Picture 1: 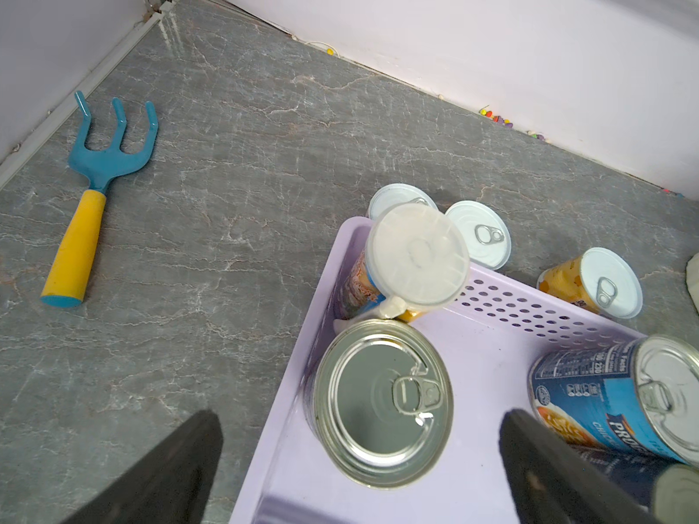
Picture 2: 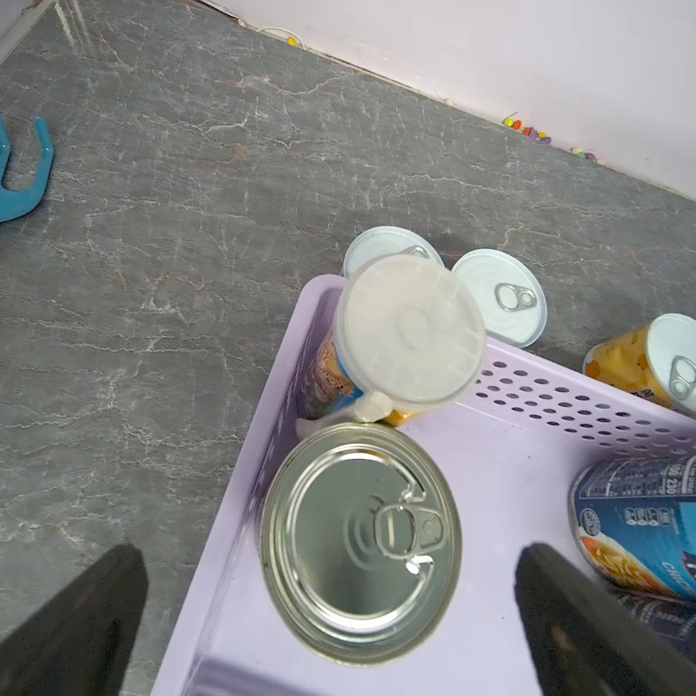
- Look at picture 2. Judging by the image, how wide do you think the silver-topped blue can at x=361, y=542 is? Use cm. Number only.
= 7.9
